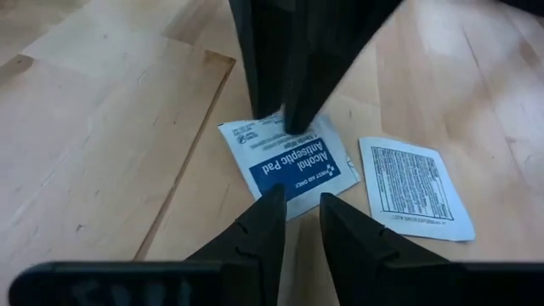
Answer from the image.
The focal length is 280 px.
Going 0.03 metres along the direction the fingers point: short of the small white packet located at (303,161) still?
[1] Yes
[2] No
2
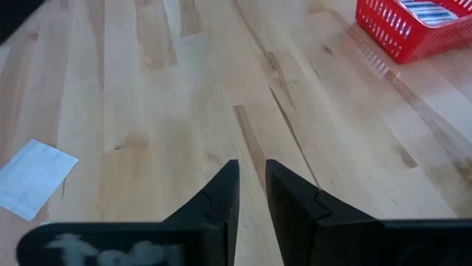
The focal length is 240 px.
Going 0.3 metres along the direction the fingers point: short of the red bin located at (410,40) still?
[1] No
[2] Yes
1
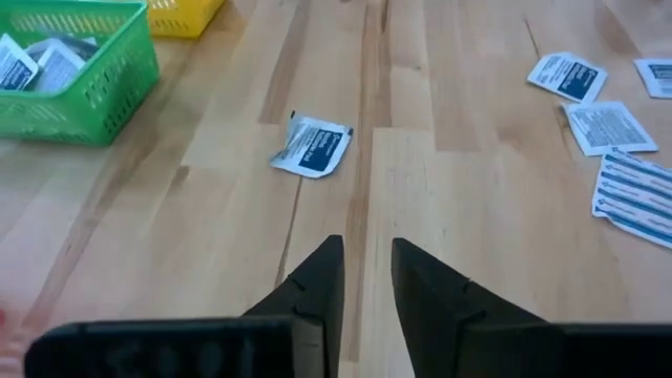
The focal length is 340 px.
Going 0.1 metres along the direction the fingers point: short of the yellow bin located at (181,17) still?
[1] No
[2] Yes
2
